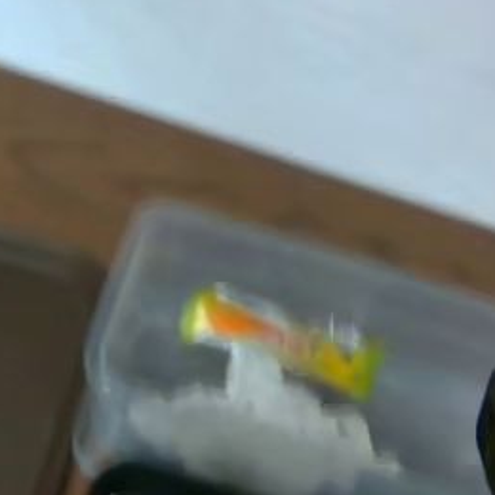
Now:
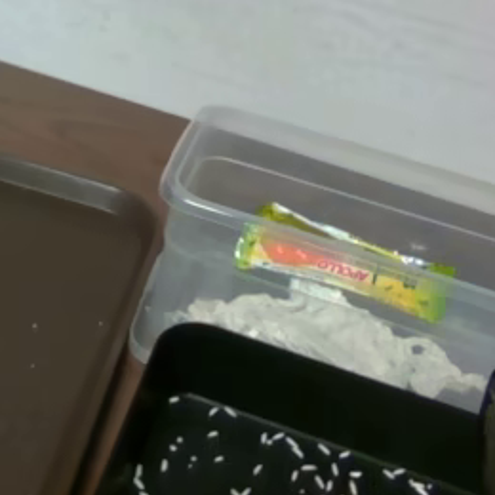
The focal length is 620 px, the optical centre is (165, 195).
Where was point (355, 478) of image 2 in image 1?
out of view
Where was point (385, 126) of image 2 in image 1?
[350, 130]
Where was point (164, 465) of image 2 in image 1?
out of view
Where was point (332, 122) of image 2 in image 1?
[297, 124]
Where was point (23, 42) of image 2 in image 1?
out of view
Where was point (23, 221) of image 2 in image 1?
out of view
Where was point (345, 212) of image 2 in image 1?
[285, 292]
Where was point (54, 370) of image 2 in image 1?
[5, 487]
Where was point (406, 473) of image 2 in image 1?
out of view
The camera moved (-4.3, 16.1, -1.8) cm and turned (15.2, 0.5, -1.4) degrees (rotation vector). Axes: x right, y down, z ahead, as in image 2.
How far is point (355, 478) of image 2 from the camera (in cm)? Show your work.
Same point in image 1: out of view, so can't triangulate
Estimated depth: about 29.1 cm
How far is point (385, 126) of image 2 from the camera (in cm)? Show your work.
Same point in image 1: (350, 130)
Lens distortion: small
Corrected for the turn = (350, 130) rotated by (-15.2, -0.5, 1.4) degrees = (345, 300)
Disparity in y = 300 - 126 = 174 px
Pixels from centre = 300 - 195 = 105 px
Depth = (focal length * move down - pixels from centre * move ahead) / disparity = (620 * 16.1 - 105 * (-1.8)) / 174 = (9982 - (-189)) / 174 = 10171 / 174 = 58.5 cm
